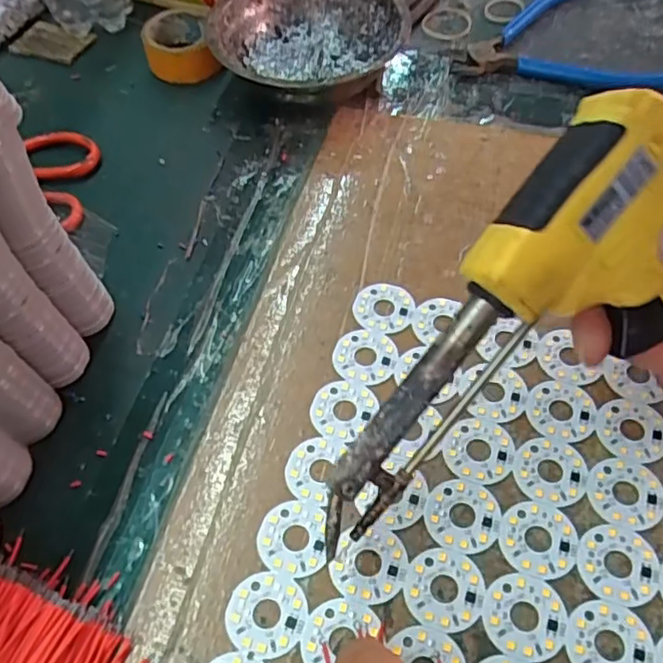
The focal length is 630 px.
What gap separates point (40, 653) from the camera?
0.219 meters

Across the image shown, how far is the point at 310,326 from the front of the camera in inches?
12.47

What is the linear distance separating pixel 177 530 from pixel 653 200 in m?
0.217

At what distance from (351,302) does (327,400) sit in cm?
6.0

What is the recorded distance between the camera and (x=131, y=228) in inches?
14.46

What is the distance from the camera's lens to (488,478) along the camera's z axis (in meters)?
0.266

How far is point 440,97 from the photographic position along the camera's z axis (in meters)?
0.424

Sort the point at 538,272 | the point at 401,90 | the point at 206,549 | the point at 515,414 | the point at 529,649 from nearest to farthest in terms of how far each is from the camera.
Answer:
the point at 538,272 < the point at 529,649 < the point at 206,549 < the point at 515,414 < the point at 401,90

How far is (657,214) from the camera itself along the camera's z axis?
0.701 ft

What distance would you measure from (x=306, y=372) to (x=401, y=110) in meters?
0.212

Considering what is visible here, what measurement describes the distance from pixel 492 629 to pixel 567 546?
4.5cm

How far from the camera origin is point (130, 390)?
0.304 metres

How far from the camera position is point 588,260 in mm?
210

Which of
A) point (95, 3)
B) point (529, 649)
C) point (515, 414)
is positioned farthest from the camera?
point (95, 3)

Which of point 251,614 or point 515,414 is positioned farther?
point 515,414

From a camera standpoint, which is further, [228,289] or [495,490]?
[228,289]

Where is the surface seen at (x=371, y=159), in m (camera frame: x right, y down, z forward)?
(0.024, -0.104, 0.389)

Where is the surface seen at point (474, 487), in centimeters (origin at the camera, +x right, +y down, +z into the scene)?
(6.0, 6.6, 26.4)

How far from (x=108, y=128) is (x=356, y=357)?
0.795 ft

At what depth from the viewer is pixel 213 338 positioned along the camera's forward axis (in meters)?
0.320

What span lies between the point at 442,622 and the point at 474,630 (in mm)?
12

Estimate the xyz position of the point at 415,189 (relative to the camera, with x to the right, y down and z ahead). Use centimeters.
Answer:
(4.9, -8.3, 37.3)

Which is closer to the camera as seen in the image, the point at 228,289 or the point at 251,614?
the point at 251,614
